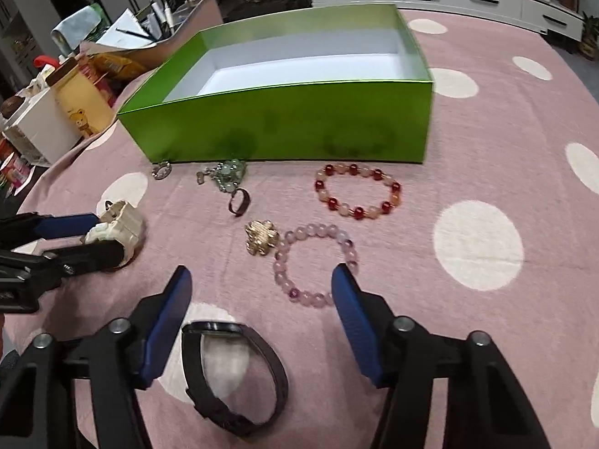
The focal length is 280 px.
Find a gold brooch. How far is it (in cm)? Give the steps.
Pixel: (261, 237)
Opposite edges: (262, 221), (262, 256)
Size in the image = 256 - 221 = 35 px
True size ≈ 2.4 cm
Distance from the camera = focal length * true size / size in the image = 280 * 2.4 / 35 = 19.2 cm
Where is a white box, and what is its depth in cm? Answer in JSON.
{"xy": [37, 129], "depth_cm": 35.6}
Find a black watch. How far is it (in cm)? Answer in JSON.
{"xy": [234, 376], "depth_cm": 14.3}
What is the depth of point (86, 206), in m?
0.291
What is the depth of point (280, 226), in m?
0.201
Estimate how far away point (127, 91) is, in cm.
44.8
